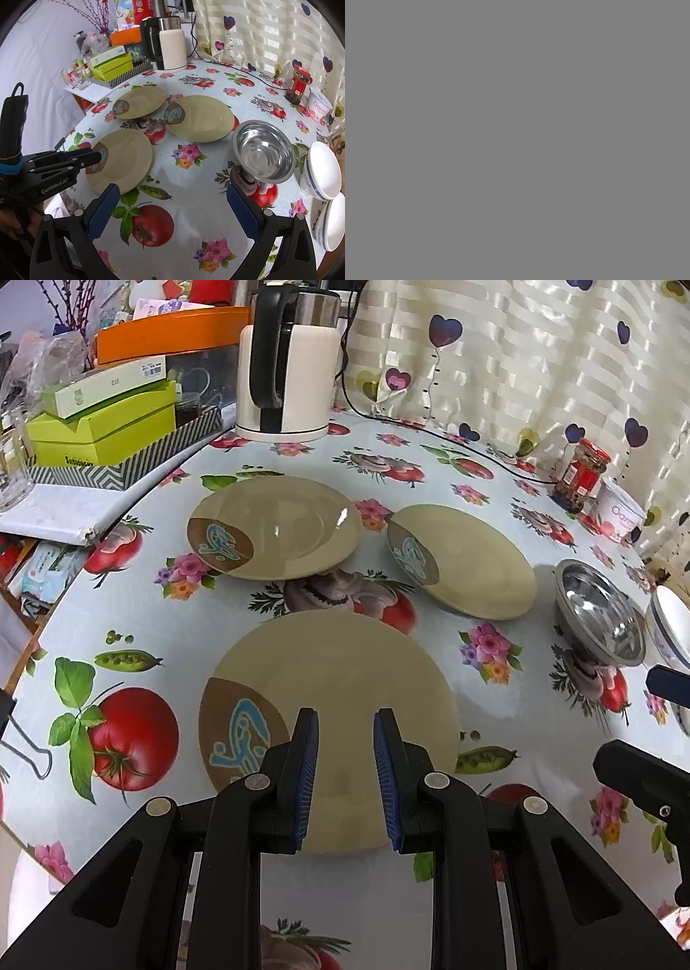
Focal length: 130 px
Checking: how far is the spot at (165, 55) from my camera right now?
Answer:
Roughly 39.8 centimeters.
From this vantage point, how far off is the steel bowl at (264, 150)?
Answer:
Roughly 21.4 centimeters from the viewpoint.
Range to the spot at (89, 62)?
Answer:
Estimated at 55.9 centimeters.
